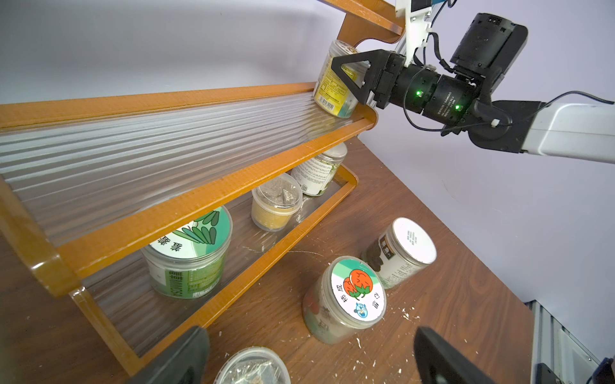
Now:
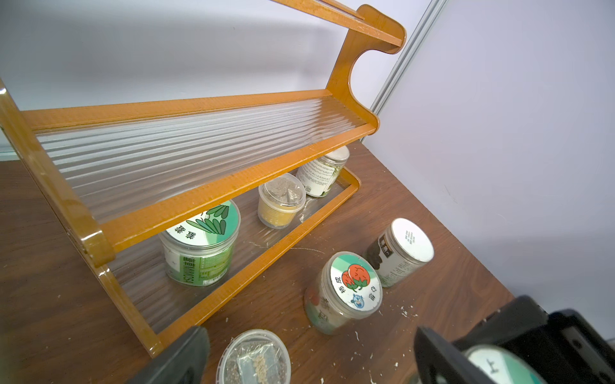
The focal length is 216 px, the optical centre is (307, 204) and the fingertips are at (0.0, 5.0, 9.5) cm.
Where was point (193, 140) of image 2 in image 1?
[177, 139]
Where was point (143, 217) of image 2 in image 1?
[115, 234]
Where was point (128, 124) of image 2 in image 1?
[99, 122]
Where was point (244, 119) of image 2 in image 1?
[234, 114]
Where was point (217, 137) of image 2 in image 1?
[204, 135]
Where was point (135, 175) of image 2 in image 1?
[107, 182]
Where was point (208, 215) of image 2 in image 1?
[196, 222]
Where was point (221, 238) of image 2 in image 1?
[211, 248]
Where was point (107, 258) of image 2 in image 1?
[69, 287]
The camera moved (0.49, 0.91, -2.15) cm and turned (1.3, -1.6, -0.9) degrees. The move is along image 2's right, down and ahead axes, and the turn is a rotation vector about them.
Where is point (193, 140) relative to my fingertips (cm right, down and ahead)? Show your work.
Same point in image 1: (177, 139)
Lens distortion: small
Without the rotation = (177, 139) rotated by (-1.3, 1.6, 0.9) degrees = (187, 143)
Parallax in x = 187 - 193 = -6 px, too small to triangulate
Depth by eye ~ 22.9 cm
Right of the camera ~ -12.1 cm
Down from the camera ~ -6.3 cm
Offset = (right, down, depth) - fingertips = (-12.1, -6.3, 22.9) - (0.0, 5.0, 9.5) = (-12.1, -11.3, 13.4) cm
Between the fingers? no
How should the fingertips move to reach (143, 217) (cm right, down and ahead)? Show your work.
Same point in image 1: (115, 234)
Lens distortion: small
Without the rotation = (115, 234) rotated by (-1.3, 1.6, 0.9) degrees = (124, 235)
Parallax in x = 124 - 143 = -19 px
Pixels from centre = 124 - 307 = -183 px
Depth = (focal length * move right - pixels from centre * move ahead) / parallax = (216 * 0.49 - (-183) * (-2.15)) / (-19) = (105.84 - 393.45) / (-19) = -287.61 / (-19) = 15.1 cm
Right of the camera = (x - centre x) * depth / focal length = (143 - 307) * 15.1 / 216 = -11.5 cm
Down from the camera = (y - centre y) * depth / focal length = (217 - 204) * 15.1 / 216 = 0.9 cm
Offset = (right, down, depth) - fingertips = (-11.5, 0.9, 15.1) - (0.0, 5.0, 9.5) = (-11.5, -4.1, 5.6) cm
Between the fingers? no
